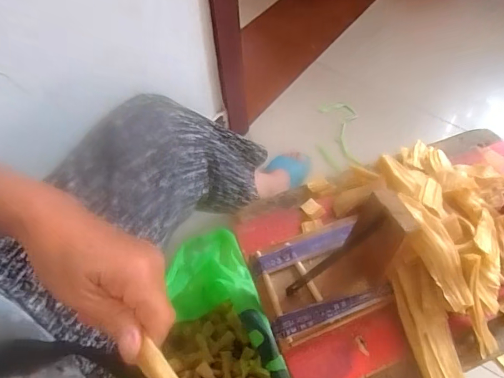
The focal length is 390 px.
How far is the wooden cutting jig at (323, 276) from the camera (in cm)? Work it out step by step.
Edges: (263, 302), (414, 221)
Physical size ≈ 13.4 cm
Size in the image = √((414 - 263)² + (302 - 221)²) = 171 px
Depth = focal length · physical size / size in the image = 390 · 13.4 / 171 = 30.6 cm
